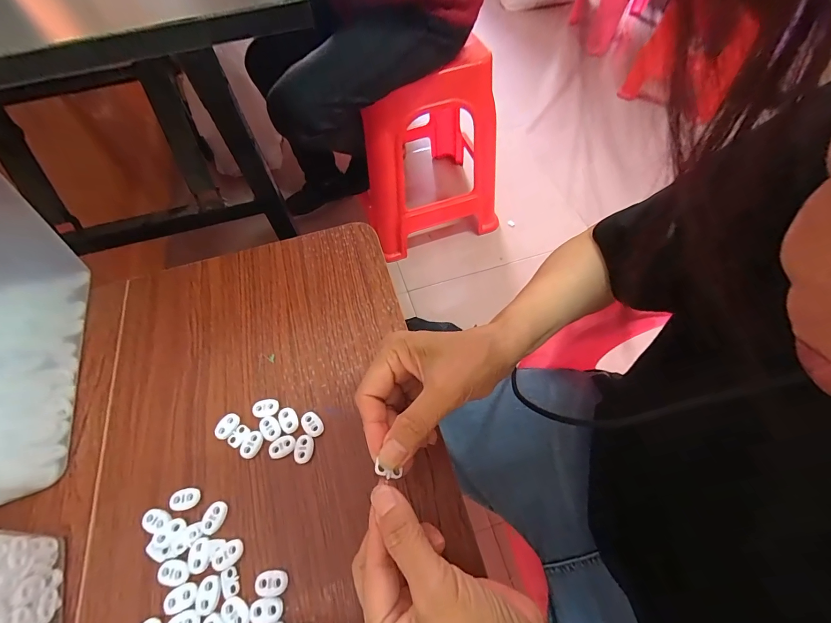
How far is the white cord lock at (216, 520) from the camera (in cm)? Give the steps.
Opposite edges: (222, 501), (204, 534)
Actual size ≈ 3.0 cm
Apparent size = sqrt((222 - 204)^2 + (534 - 501)^2) = 38 px
Focal length ≈ 360 px
Distance = focal length * actual size / apparent size = 360 * 3.0 / 38 = 28.4 cm
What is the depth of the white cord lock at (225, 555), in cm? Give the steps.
Opposite edges: (211, 566), (243, 544)
Actual size ≈ 2.9 cm
Apparent size = sqrt((243 - 211)^2 + (566 - 544)^2) = 39 px
Distance = focal length * actual size / apparent size = 360 * 2.9 / 39 = 26.8 cm
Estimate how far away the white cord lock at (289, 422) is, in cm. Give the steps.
Opposite edges: (288, 407), (288, 434)
Actual size ≈ 2.4 cm
Apparent size = 434 - 407 = 27 px
Distance = focal length * actual size / apparent size = 360 * 2.4 / 27 = 32.0 cm
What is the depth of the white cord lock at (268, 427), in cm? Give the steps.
Opposite edges: (263, 417), (275, 439)
Actual size ≈ 2.2 cm
Apparent size = sqrt((275 - 263)^2 + (439 - 417)^2) = 25 px
Distance = focal length * actual size / apparent size = 360 * 2.2 / 25 = 31.7 cm
